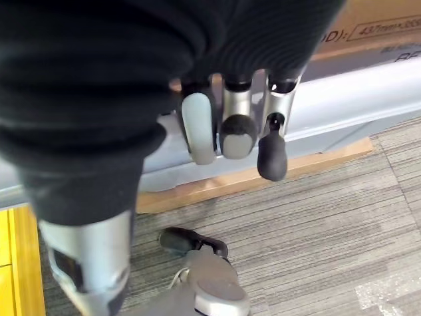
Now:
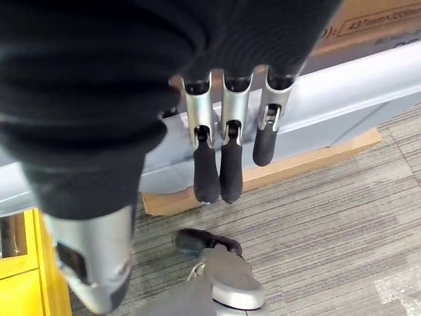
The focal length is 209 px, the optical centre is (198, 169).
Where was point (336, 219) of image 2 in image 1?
[323, 224]
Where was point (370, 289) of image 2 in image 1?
[350, 295]
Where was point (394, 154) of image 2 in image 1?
[381, 162]
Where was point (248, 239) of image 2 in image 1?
[235, 241]
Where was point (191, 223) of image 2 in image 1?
[177, 222]
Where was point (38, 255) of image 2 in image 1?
[11, 251]
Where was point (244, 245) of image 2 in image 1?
[230, 247]
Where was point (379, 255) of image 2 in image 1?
[361, 262]
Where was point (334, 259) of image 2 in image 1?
[318, 264]
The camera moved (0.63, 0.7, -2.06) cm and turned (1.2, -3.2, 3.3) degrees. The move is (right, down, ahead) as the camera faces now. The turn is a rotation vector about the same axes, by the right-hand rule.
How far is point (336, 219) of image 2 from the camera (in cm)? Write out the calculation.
In image 1: (323, 224)
Lens distortion: small
With the camera's turn undone = (323, 224) rotated by (-1.2, 3.2, -3.3) degrees = (343, 223)
Disparity in x = 343 - 336 = 7 px, too small to triangulate
Depth ≈ 63.4 cm
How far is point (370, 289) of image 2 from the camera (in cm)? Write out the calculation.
In image 1: (350, 295)
Lens distortion: small
With the camera's turn undone = (350, 295) rotated by (-1.2, 3.2, -3.3) degrees = (378, 297)
Disparity in x = 378 - 370 = 8 px, too small to triangulate
Depth ≈ 57.9 cm
